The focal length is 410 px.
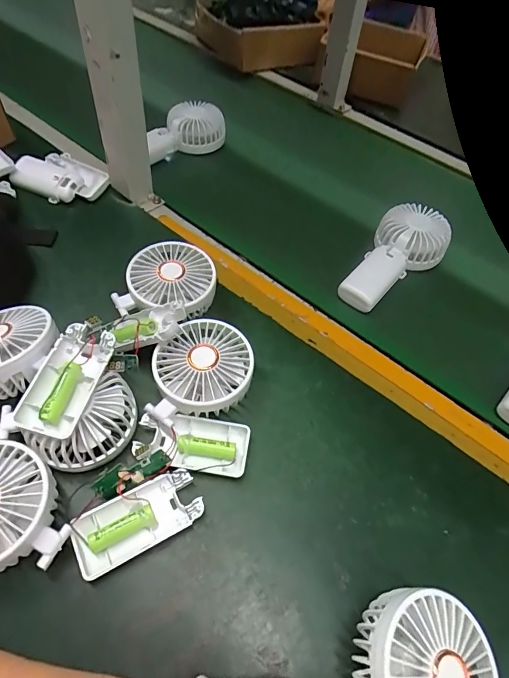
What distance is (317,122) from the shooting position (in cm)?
77.4

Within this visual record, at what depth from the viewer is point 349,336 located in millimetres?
448

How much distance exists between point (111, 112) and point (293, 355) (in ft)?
1.08

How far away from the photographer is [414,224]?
0.50m

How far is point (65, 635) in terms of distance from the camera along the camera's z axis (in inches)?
11.05

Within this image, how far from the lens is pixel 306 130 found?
2.600ft

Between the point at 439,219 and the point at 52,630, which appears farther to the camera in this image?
the point at 439,219

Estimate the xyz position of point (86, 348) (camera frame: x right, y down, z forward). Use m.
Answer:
(-0.139, 0.008, 0.342)

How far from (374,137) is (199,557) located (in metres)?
0.78

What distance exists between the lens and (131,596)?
29.6 centimetres

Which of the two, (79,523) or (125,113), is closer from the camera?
(79,523)

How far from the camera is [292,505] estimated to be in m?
0.34

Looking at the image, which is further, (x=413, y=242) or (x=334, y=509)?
(x=413, y=242)

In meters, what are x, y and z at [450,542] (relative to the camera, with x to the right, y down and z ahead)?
(0.157, 0.163, 0.331)

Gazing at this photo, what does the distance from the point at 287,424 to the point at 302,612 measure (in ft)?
0.47

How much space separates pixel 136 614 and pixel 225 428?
147mm

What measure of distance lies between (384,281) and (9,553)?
0.43 metres

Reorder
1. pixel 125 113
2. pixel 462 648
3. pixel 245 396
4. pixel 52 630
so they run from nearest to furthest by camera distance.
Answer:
pixel 462 648
pixel 52 630
pixel 245 396
pixel 125 113

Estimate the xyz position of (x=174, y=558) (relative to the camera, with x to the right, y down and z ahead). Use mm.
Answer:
(-61, 167, 314)

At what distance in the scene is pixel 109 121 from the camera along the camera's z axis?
18.34 inches

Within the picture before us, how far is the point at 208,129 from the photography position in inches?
24.25

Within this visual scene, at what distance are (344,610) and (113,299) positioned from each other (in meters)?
0.34

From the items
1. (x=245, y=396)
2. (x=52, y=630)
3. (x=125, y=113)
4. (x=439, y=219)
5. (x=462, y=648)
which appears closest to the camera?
(x=462, y=648)
